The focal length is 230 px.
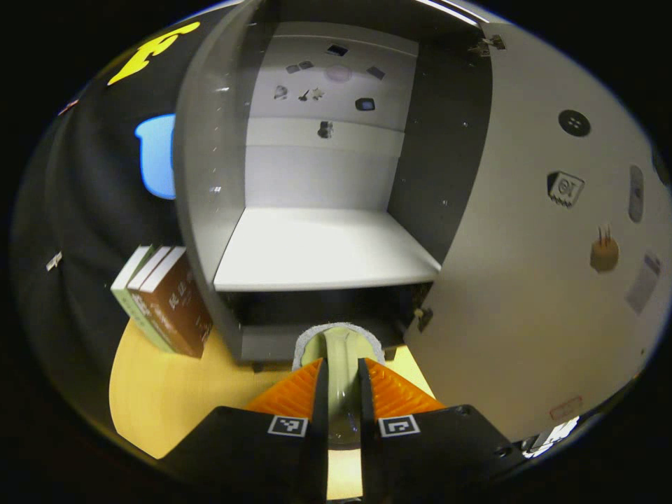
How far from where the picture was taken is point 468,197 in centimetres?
28.3

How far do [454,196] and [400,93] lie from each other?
324 mm

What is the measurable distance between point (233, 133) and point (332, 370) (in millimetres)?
396

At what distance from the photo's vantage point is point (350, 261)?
14.37 inches

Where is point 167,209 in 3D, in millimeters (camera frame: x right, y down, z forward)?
(-498, -143, 516)

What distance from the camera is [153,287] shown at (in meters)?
0.31

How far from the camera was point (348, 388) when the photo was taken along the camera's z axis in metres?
0.11

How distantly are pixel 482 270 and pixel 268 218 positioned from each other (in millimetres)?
417

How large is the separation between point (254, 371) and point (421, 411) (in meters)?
0.49

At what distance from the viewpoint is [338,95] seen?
37.3 cm

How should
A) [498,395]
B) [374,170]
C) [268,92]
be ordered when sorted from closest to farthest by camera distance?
[498,395] < [268,92] < [374,170]

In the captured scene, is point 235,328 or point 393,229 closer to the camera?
point 235,328

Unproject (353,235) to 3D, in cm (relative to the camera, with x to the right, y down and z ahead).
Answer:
(3.4, -3.7, 44.7)

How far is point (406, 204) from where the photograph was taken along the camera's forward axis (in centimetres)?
47.0

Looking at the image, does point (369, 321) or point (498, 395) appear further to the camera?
point (369, 321)

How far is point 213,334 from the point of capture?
0.50 metres

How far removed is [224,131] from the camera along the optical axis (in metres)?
0.25

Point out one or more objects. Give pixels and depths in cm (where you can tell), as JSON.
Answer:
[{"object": "grey cabinet", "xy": [323, 252], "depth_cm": 38.0}, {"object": "wooden table", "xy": [162, 399]}]
